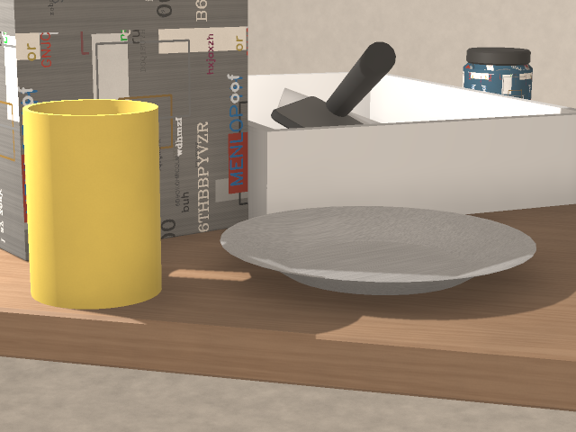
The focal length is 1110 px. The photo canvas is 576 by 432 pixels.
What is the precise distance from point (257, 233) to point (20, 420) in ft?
6.176

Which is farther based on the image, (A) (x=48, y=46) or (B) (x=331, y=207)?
(B) (x=331, y=207)

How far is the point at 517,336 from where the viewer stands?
59.1cm

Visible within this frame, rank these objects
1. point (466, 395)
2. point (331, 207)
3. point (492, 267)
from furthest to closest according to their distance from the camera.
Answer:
point (331, 207) > point (492, 267) > point (466, 395)

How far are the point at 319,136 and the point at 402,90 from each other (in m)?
0.401

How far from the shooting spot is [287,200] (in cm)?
81.7

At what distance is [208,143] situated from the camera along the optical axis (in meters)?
0.804

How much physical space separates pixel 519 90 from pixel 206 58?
1.674 ft

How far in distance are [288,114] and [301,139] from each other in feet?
0.639

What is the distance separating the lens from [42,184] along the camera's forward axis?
62.6 cm

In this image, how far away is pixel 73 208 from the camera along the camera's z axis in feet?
2.038

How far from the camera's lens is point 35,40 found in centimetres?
71.0

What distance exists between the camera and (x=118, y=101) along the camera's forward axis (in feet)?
2.233

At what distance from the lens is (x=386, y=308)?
63.9 cm

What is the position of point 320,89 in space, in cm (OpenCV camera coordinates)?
(3.7, -14.1, 124.1)

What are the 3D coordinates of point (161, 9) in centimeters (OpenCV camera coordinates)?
(-8.6, -14.1, 76.1)

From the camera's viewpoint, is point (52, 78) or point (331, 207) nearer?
point (52, 78)

